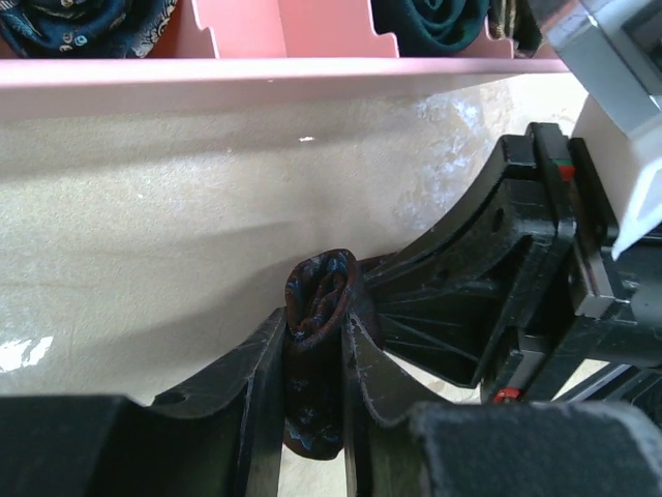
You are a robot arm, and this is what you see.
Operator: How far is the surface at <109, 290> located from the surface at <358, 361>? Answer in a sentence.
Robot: The estimated distance from the surface at <358, 361> to the surface at <109, 290> is 12.1 centimetres.
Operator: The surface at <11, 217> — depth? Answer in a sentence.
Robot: The range from the camera to the surface at <11, 217> is 14.5 centimetres.
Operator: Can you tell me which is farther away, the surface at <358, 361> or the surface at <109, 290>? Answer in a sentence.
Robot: In this photo, of the surface at <358, 361> and the surface at <109, 290>, the more distant one is the surface at <109, 290>.
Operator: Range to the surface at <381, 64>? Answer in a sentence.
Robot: The surface at <381, 64> lies at roughly 12.1 centimetres from the camera.
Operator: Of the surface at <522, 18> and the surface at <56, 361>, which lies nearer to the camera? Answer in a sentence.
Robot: For the surface at <522, 18> versus the surface at <56, 361>, closer to the camera is the surface at <56, 361>.
